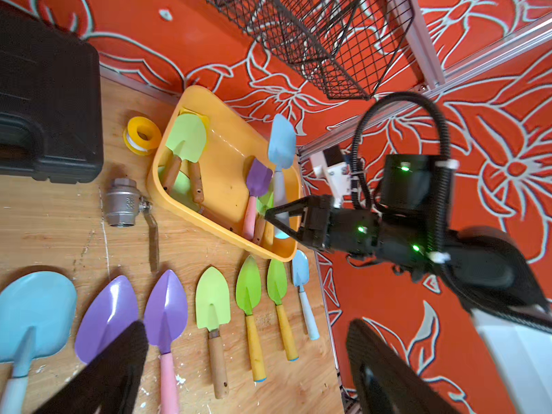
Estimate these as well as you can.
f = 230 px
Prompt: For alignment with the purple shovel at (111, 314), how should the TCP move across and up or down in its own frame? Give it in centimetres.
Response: 18 cm to the left; 18 cm down.

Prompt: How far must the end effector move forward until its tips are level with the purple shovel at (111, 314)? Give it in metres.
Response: 0.15 m.

